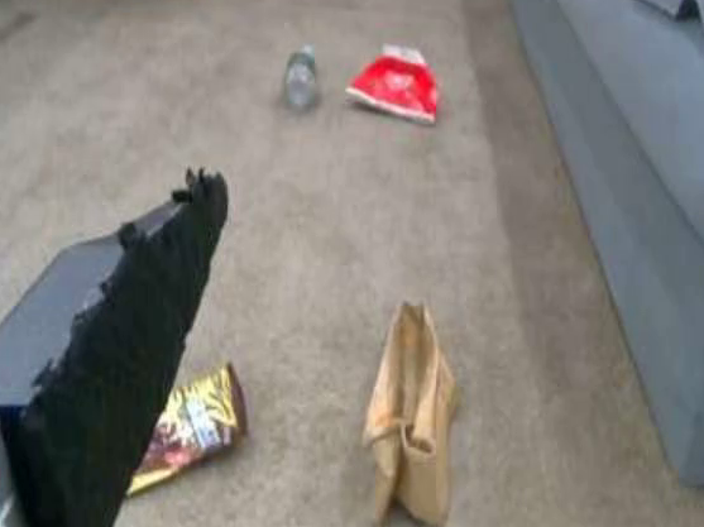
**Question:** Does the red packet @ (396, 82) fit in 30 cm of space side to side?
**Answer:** yep

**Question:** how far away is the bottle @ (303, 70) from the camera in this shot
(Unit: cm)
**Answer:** Maybe 108.6 cm.

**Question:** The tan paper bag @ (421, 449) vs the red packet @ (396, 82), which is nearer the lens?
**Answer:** Going with the tan paper bag.

